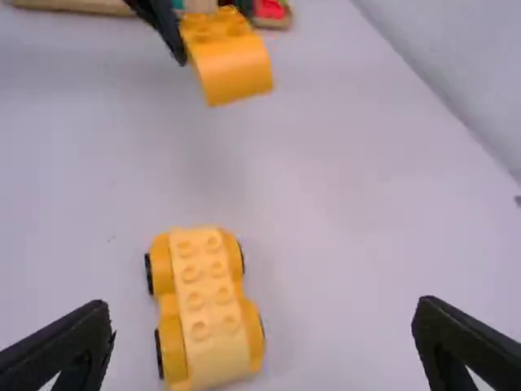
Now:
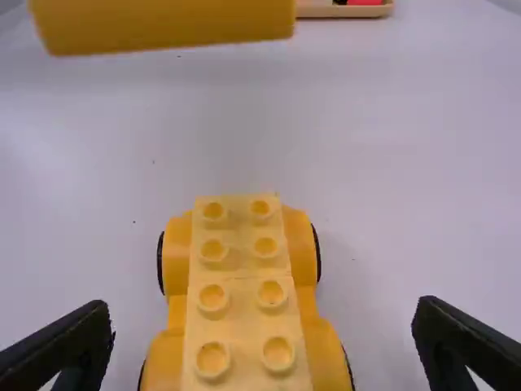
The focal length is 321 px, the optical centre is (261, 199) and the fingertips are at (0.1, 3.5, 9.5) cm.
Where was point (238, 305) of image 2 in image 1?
[207, 303]
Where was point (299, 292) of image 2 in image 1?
[234, 287]
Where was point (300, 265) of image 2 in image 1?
[234, 271]
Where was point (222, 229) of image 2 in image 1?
[193, 258]
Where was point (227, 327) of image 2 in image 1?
[204, 314]
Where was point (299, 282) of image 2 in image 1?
[234, 280]
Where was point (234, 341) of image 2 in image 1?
[208, 320]
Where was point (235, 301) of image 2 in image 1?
[206, 301]
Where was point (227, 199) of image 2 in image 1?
[192, 237]
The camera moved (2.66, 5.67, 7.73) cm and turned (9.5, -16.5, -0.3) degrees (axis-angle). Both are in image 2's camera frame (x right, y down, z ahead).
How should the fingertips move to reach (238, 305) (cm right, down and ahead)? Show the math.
Match in image 1: (207, 303)
Lens distortion: small
Without the rotation = (207, 303) rotated by (-9.5, 16.5, 0.3) degrees = (299, 365)
Parallax in x = 299 − 238 = 61 px
Pixels from centre = 299 − 261 = 38 px
Depth = (focal length × move right − pixels from centre × move ahead) / parallax = (321 × 2.66 − 38 × 7.73) / 61 = (853.86 − 293.74) / 61 = 560.12 / 61 = 9.2 cm
Right of the camera = (x − centre x) × depth / focal length = (238 − 261) × 9.2 / 321 = -0.7 cm
Down from the camera = (y − centre y) × depth / focal length = (305 − 199) × 9.2 / 321 = 3.0 cm
Offset = (right, down, depth) − fingertips = (-0.7, 3.0, 9.2) − (0.1, 3.5, 9.5) = (-0.8, -0.5, -0.3) cm
Between the fingers? yes
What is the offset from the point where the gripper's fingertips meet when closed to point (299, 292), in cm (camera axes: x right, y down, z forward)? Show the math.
Match in image 1: (234, 287)
Lens distortion: small
Without the rotation = (234, 287) rotated by (-9.5, 16.5, 0.3) degrees = (328, 350)
Parallax in y = 350 − 292 = 58 px
Pixels from centre = 350 − 199 = 151 px
Depth = (focal length × move down − pixels from centre × move ahead) / parallax = (321 × 5.67 − 151 × 7.73) / 58 = (1820.07 − 1167.23) / 58 = 652.84 / 58 = 11.3 cm
Right of the camera = (x − centre x) × depth / focal length = (299 − 261) × 11.3 / 321 = 1.3 cm
Down from the camera = (y − centre y) × depth / focal length = (292 − 199) × 11.3 / 321 = 3.3 cm
Offset = (right, down, depth) − fingertips = (1.3, 3.3, 11.3) − (0.1, 3.5, 9.5) = (1.2, -0.2, 1.8) cm
Between the fingers? no
